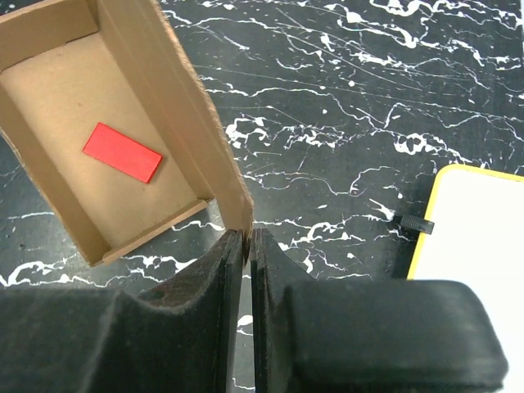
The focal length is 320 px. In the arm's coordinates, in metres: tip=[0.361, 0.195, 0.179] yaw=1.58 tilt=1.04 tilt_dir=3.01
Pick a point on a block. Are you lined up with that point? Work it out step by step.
Block: at (123, 152)
Spot straight below the gripper: (245, 235)
Offset right in the picture: about -0.076 m
Offset up in the picture: about 0.074 m
Picture right, in the arm's axes = (cos(yaw), sin(yaw)) = (cos(1.58), sin(1.58)) = (-0.009, 1.000)
Picture up, in the arm's axes = (-sin(yaw), cos(yaw)) = (-1.000, -0.009)
Move = offset right * picture right + offset up * picture up = -0.076 * (-0.009, 1.000) + 0.074 * (-1.000, -0.009) = (-0.073, -0.077) m
Target = tip + move = (0.361, 0.195) + (-0.073, -0.077) = (0.288, 0.118) m
Length of the move = sqrt((-0.073)^2 + (-0.077)^2) = 0.106 m
Lined up (within 0.02 m)? 0.106 >= 0.02, so no
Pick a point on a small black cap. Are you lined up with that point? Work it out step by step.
Small black cap: at (416, 223)
Spot straight below the gripper: (245, 235)
Offset right in the picture: about 0.201 m
Offset up in the picture: about 0.018 m
Picture right, in the arm's axes = (cos(yaw), sin(yaw)) = (cos(1.58), sin(1.58)) = (-0.009, 1.000)
Picture up, in the arm's axes = (-sin(yaw), cos(yaw)) = (-1.000, -0.009)
Move = offset right * picture right + offset up * picture up = 0.201 * (-0.009, 1.000) + 0.018 * (-1.000, -0.009) = (-0.020, 0.201) m
Target = tip + move = (0.361, 0.195) + (-0.020, 0.201) = (0.341, 0.396) m
Length of the move = sqrt((-0.020)^2 + 0.201^2) = 0.202 m
Lined up (within 0.02 m)? 0.202 >= 0.02, so no
